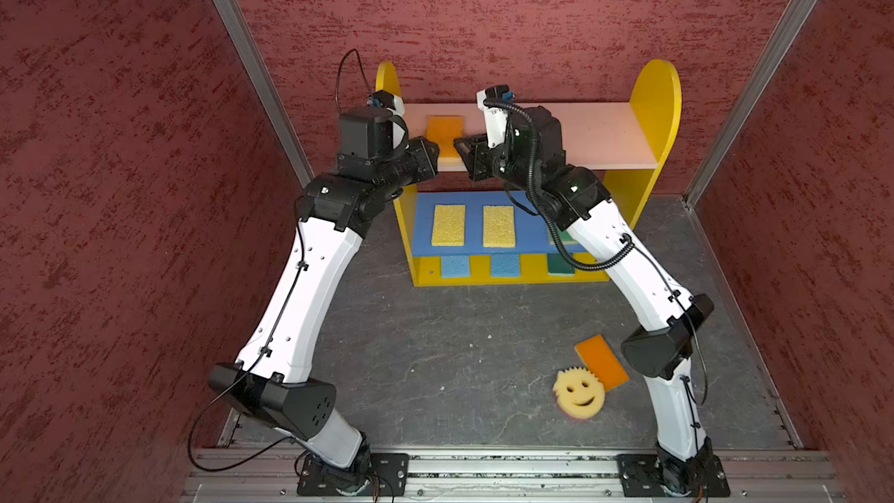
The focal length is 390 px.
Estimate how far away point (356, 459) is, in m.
0.653
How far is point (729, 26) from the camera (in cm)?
88.3
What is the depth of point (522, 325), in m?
0.965
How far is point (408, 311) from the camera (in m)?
0.981
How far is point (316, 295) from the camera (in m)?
0.445
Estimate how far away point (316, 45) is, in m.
0.912
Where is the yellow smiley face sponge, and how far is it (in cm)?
(577, 392), 82.4 cm
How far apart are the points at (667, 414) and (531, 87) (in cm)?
76.0
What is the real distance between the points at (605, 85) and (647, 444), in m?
0.816
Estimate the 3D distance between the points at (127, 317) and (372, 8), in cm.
72.5
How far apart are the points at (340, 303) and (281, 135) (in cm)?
48.7
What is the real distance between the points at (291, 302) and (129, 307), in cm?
39.9
